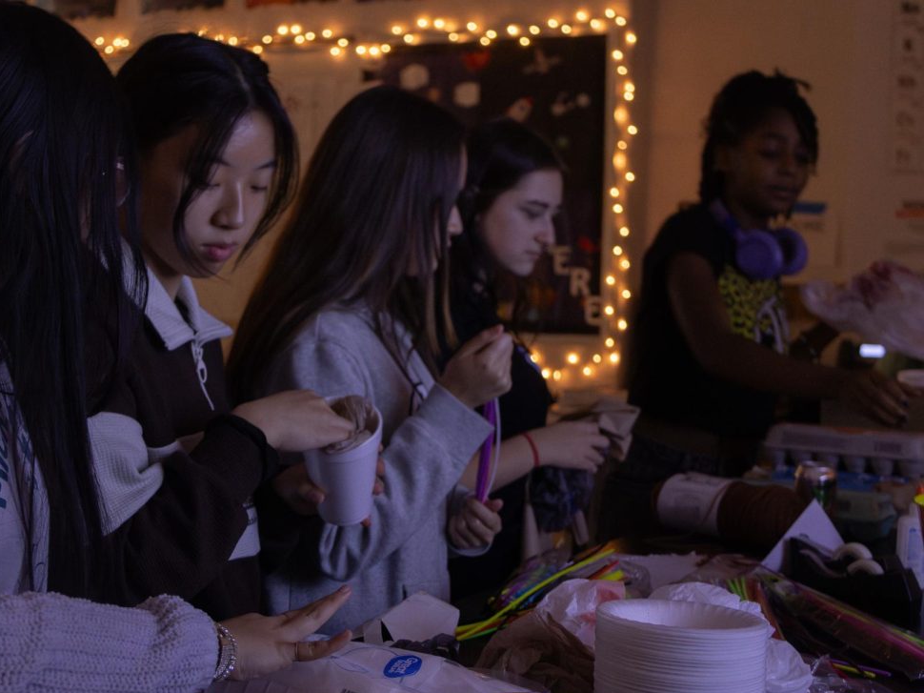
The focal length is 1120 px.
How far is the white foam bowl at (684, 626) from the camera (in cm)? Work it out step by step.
Edges: (596, 626), (771, 626)
True size: about 15.3 cm
Size in pixels = 771 - 596 = 175 px
Depth = focal length * true size / size in pixels = 1120 * 15.3 / 175 = 97.9 cm
